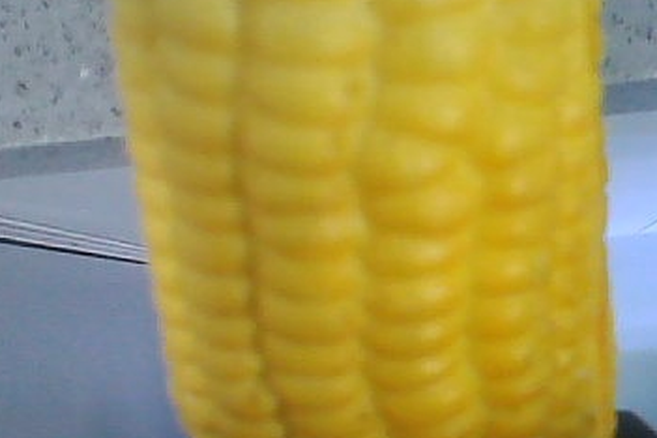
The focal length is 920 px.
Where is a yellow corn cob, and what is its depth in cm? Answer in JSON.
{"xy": [354, 19], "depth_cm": 7.1}
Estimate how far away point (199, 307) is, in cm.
8.2
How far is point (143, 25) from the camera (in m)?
0.074
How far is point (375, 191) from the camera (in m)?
0.076
